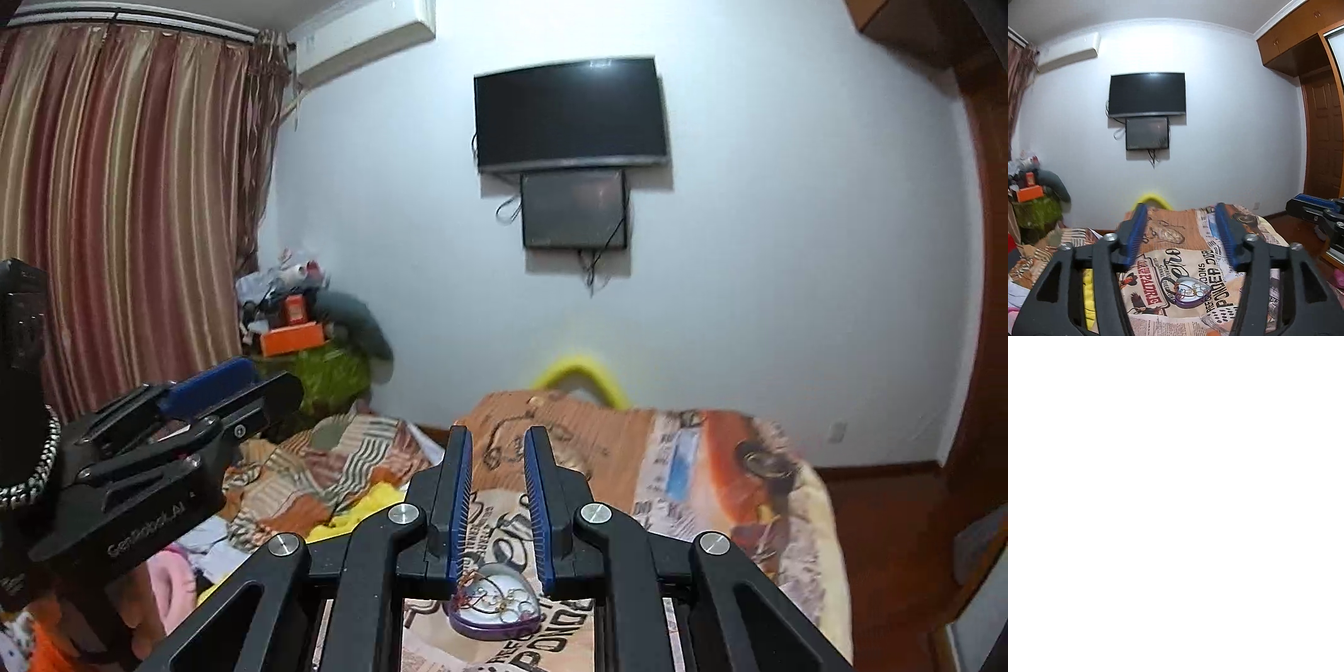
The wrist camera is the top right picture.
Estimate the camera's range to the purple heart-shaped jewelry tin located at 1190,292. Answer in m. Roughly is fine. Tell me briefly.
Somewhere near 0.3 m.

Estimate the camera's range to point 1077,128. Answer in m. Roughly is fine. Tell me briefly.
Somewhere near 1.4 m.

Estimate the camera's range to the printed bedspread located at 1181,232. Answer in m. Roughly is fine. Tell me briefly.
Somewhere near 0.8 m.

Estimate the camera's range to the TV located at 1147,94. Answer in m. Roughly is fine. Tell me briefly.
Somewhere near 1.4 m.

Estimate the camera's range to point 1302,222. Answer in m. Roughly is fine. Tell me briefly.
Somewhere near 1.5 m.

